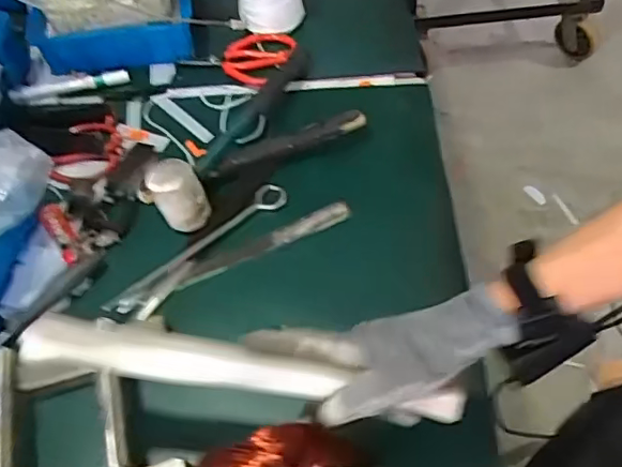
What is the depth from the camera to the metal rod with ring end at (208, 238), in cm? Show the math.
Opposite edges: (104, 312), (283, 188)
Physical size parallel to the image plane ~ 23.1 cm
Apparent size = sqrt((283 - 104)**2 + (312 - 188)**2) = 218 px
Focal length ~ 610 px
Depth = focal length * physical size / apparent size = 610 * 23.1 / 218 = 64.6 cm
